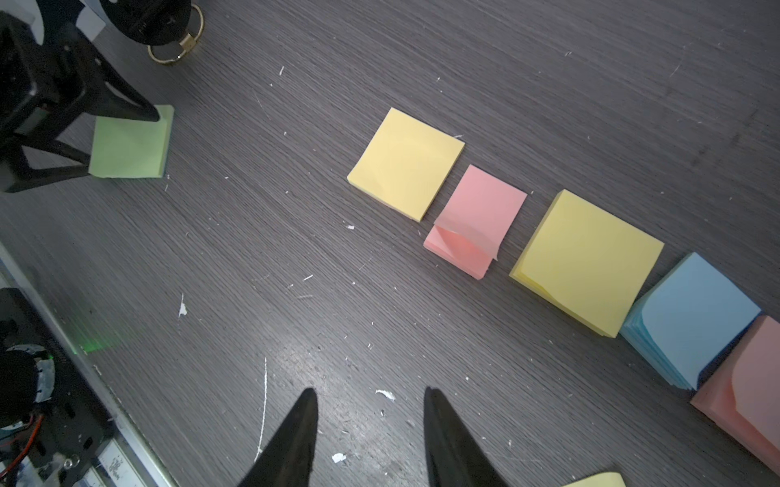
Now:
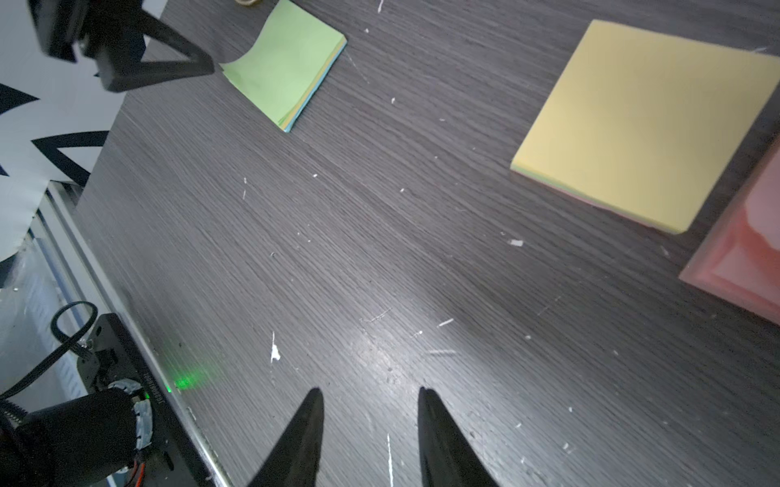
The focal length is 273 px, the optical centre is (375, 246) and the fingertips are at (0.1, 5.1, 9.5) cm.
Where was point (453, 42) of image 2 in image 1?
[323, 103]
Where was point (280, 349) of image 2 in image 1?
[187, 306]
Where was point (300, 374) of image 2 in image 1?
[203, 323]
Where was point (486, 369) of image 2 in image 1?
[329, 305]
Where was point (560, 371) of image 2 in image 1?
[368, 302]
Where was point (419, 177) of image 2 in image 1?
[297, 184]
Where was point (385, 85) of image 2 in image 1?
[280, 122]
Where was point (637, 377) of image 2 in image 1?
[404, 300]
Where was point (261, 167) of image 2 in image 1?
[183, 168]
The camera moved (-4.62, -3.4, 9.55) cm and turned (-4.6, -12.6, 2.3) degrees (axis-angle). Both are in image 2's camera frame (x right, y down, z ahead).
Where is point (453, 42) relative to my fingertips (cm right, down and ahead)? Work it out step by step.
Same point in image 1: (323, 103)
Lens distortion: small
With the camera's turn undone = (323, 103) rotated by (4.6, 12.6, -2.3) degrees = (376, 78)
Disparity in x = 376 - 453 = -77 px
Pixels from centre = 376 - 375 = 1 px
Depth = (focal length * move right - pixels from centre * move ahead) / disparity = (273 * (-4.62) - 1 * 9.55) / (-77) = (-1261.26 - 9.55) / (-77) = -1270.81 / (-77) = 16.5 cm
Right of the camera: about 4.7 cm
Down from the camera: about -11.5 cm
From the fingertips = (right, down, depth) - fingertips = (4.7, -11.5, 16.5) - (0.1, 5.1, 9.5) = (4.6, -16.6, 7.0) cm
Between the fingers? no
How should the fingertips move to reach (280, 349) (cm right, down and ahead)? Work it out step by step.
Same point in image 1: (187, 306)
Lens distortion: small
With the camera's turn undone = (187, 306) rotated by (4.6, 12.6, -2.3) degrees = (269, 283)
Disparity in y = 283 - 349 = -66 px
Pixels from centre = 283 - 246 = 37 px
Depth = (focal length * move down - pixels from centre * move ahead) / disparity = (273 * (-3.4) - 37 * 9.55) / (-66) = (-928.2 - 353.35) / (-66) = -1281.55 / (-66) = 19.4 cm
Right of the camera: about -6.8 cm
Down from the camera: about 6.8 cm
From the fingertips = (right, down, depth) - fingertips = (-6.8, 6.8, 19.4) - (0.1, 5.1, 9.5) = (-6.9, 1.7, 9.9) cm
Between the fingers? no
